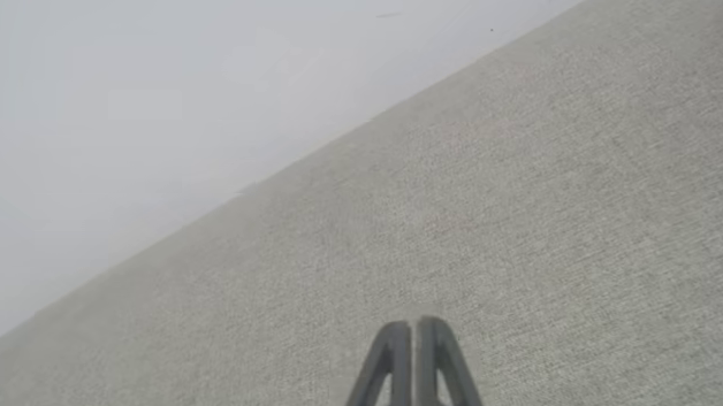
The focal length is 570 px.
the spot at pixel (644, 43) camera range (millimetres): 307
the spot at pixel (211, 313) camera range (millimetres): 340
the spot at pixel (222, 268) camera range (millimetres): 377
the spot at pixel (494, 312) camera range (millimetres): 219
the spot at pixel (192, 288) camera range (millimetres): 381
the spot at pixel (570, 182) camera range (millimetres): 249
